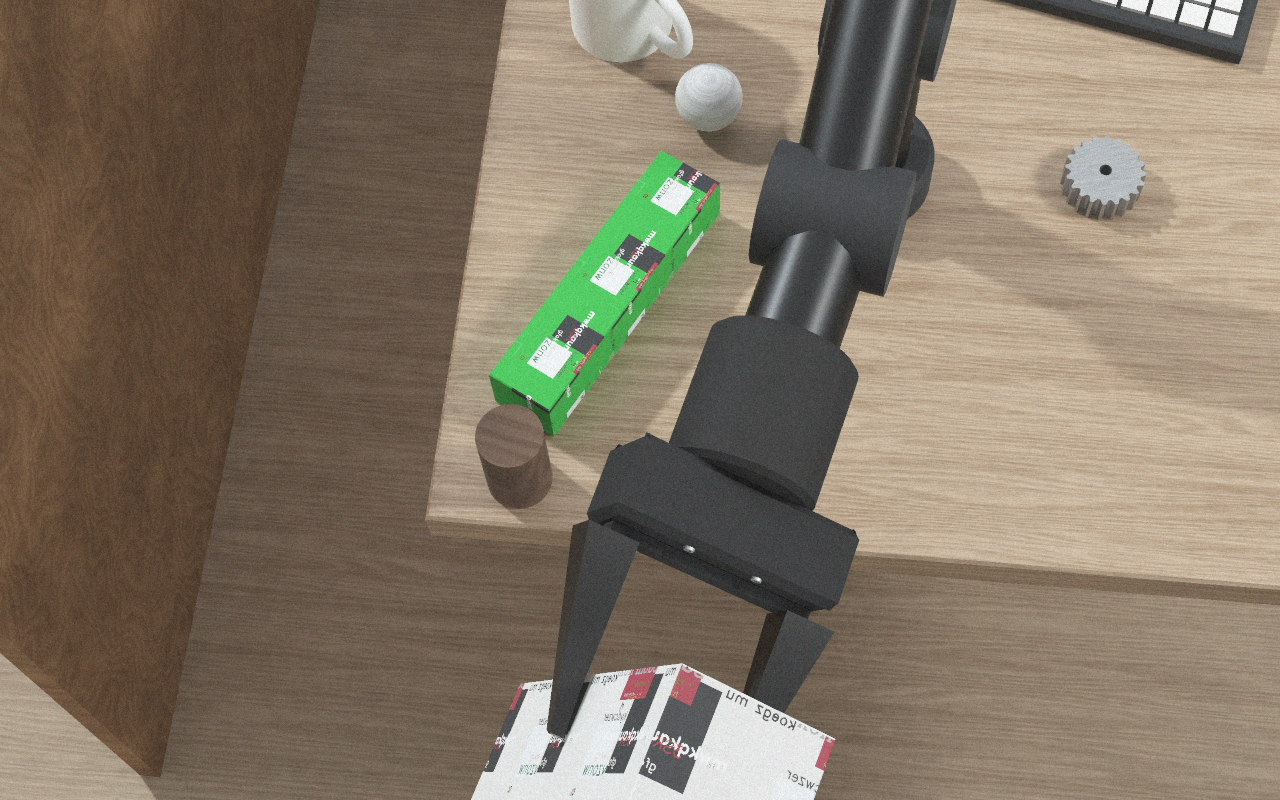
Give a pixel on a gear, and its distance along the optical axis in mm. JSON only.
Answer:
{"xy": [1103, 178], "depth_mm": 1197}

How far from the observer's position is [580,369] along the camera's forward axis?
1.137m

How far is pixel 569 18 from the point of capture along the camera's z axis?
128.5cm

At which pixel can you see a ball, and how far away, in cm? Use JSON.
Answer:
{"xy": [708, 97], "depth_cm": 120.9}

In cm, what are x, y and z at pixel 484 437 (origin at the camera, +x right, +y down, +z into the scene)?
(-8.8, 2.1, 109.2)

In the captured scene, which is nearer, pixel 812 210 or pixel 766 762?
pixel 766 762

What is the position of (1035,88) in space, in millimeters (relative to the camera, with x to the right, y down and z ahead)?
(255, -201, 1249)

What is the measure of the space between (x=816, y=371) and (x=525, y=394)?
311mm

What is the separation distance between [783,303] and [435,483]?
0.346m

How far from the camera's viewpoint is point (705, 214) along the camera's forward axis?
119.3 centimetres

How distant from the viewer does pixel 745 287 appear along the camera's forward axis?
1.197 m

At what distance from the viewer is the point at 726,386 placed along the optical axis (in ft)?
2.797

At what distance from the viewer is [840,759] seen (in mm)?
1818

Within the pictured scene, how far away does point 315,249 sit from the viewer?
2066 millimetres

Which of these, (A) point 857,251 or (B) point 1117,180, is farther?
(B) point 1117,180

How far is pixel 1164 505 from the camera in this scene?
112.8 cm

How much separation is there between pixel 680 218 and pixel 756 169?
0.275 feet

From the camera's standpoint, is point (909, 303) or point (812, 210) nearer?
point (812, 210)

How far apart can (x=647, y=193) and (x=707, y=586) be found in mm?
776
